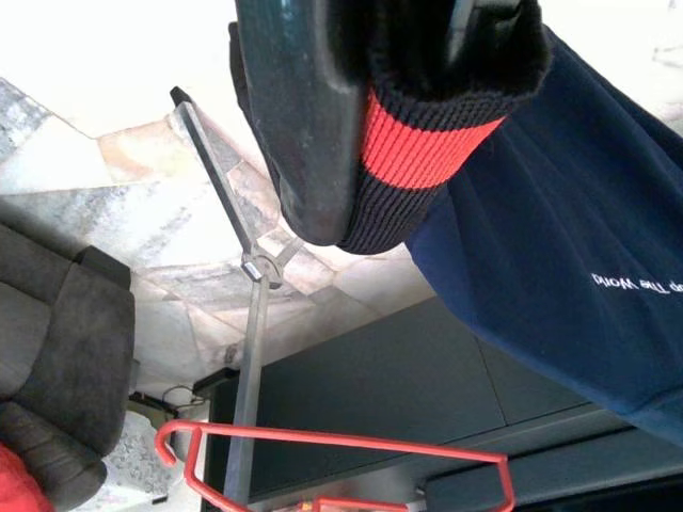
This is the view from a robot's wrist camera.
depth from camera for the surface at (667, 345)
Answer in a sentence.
The picture puts the surface at (667, 345) at a depth of 23.5cm.

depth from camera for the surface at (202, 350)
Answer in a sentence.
The picture puts the surface at (202, 350) at a depth of 147.2cm.

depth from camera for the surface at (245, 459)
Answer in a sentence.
The picture puts the surface at (245, 459) at a depth of 51.3cm.

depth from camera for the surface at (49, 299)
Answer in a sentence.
The picture puts the surface at (49, 299) at a depth of 87.2cm.

